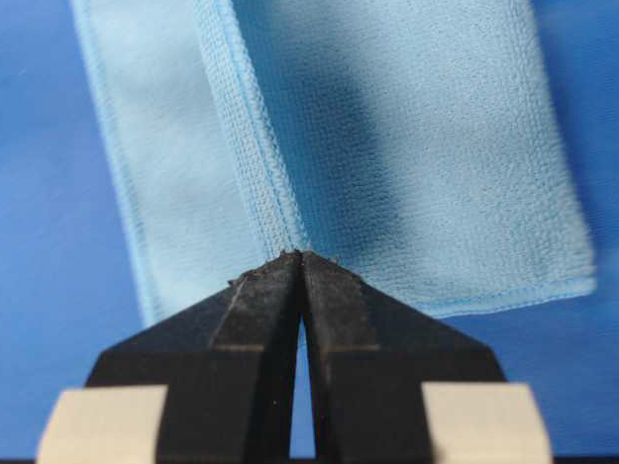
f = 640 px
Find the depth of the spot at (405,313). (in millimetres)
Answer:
Looks like 101 millimetres.
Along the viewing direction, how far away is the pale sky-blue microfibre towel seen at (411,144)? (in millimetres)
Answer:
197 millimetres.
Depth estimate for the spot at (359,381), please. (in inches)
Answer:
The depth is 3.1 inches.
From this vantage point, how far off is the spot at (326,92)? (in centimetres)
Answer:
The camera is 19.7 centimetres from the spot at (326,92).
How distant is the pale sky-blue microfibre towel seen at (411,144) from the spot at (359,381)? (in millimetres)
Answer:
About 130 millimetres.
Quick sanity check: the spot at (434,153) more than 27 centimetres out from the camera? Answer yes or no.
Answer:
No.
